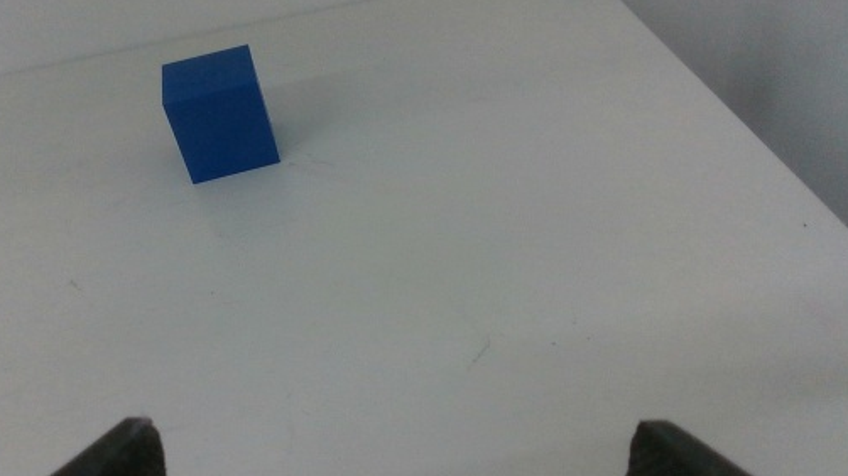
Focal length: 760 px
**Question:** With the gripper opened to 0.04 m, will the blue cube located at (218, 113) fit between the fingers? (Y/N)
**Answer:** N

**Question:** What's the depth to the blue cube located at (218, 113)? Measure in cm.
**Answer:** 41.1 cm

